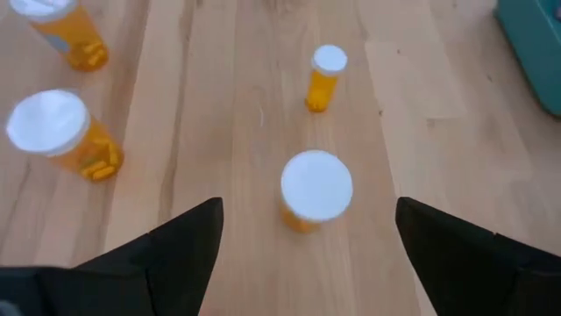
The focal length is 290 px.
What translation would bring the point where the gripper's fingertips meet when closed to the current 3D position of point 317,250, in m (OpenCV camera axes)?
(0.017, 0.053, 0.113)

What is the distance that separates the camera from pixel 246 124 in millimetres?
262

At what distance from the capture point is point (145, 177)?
23.5cm

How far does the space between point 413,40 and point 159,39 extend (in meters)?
0.276

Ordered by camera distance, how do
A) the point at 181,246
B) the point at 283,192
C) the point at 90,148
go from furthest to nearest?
the point at 90,148 > the point at 283,192 > the point at 181,246

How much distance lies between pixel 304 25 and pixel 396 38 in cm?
10.5

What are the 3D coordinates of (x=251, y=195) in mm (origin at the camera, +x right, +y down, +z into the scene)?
(-26, 30, 235)

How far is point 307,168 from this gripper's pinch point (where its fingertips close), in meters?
0.069

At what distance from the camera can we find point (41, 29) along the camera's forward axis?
224 mm

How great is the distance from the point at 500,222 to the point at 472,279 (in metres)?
0.223

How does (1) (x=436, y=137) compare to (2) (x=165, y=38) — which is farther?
(2) (x=165, y=38)

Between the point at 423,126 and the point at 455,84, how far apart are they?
70mm

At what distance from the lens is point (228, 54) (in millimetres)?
292

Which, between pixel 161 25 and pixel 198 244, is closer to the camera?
pixel 198 244

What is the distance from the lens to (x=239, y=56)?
0.292m

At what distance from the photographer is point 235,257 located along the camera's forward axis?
0.215 metres

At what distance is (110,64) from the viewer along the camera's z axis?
0.910 feet

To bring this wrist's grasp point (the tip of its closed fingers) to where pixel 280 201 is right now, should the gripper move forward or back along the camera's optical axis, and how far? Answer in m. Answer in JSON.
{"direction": "forward", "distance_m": 0.126}

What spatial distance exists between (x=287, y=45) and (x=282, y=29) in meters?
0.023

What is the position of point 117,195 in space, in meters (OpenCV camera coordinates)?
(-0.132, 0.029, 0.228)

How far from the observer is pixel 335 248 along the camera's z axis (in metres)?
0.223

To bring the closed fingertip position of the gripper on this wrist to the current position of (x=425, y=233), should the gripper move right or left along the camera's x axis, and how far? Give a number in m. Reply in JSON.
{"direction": "right", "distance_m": 0.034}

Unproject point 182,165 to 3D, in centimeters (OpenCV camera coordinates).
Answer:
(-8.4, 0.5, 24.1)

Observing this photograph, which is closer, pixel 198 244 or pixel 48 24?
pixel 198 244

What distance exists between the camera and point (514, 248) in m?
0.065

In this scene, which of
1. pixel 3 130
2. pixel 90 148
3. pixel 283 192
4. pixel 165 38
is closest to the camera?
pixel 283 192

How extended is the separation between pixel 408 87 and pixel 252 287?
242 millimetres
